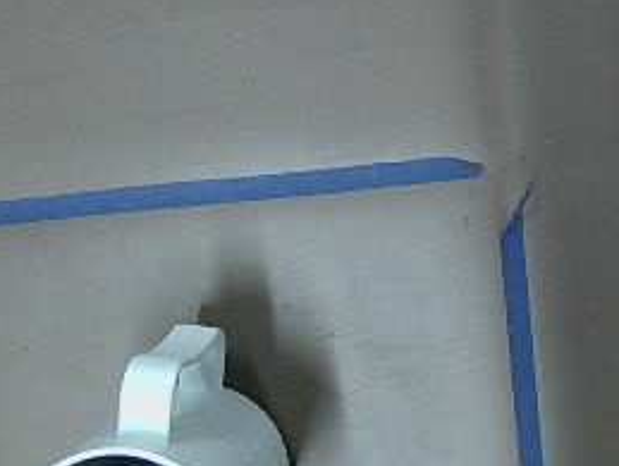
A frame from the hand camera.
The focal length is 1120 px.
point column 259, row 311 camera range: 47.3 centimetres
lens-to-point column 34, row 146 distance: 47.6 centimetres
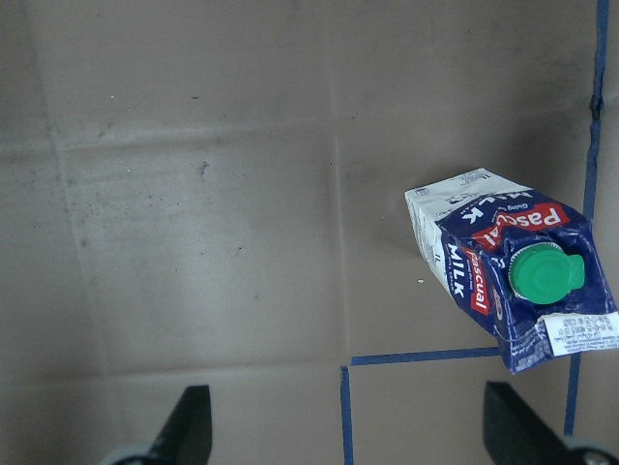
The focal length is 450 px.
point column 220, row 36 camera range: 37.9 centimetres
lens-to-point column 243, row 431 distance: 48.4 centimetres
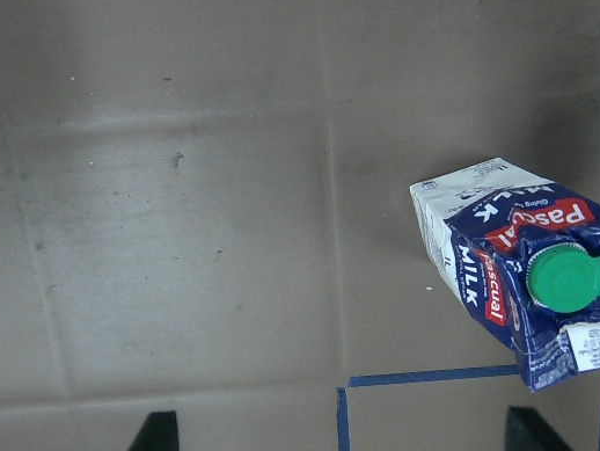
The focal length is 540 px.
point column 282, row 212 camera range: 43.5 centimetres
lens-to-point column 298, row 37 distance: 40.1 centimetres
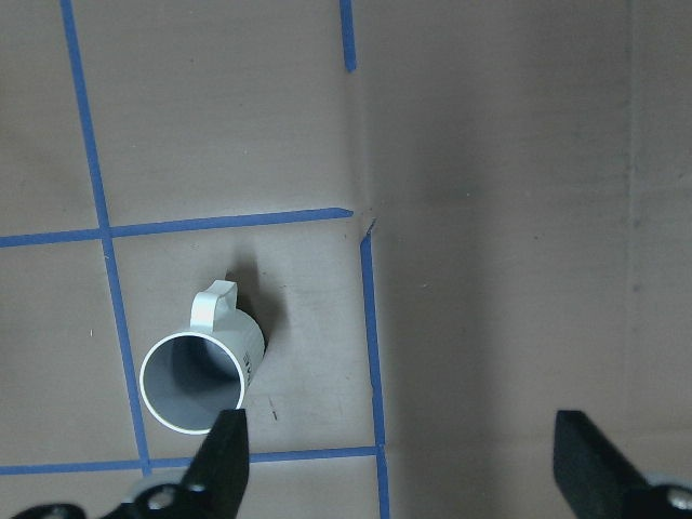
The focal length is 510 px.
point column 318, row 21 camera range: 42.4 centimetres
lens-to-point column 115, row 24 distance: 42.7 centimetres
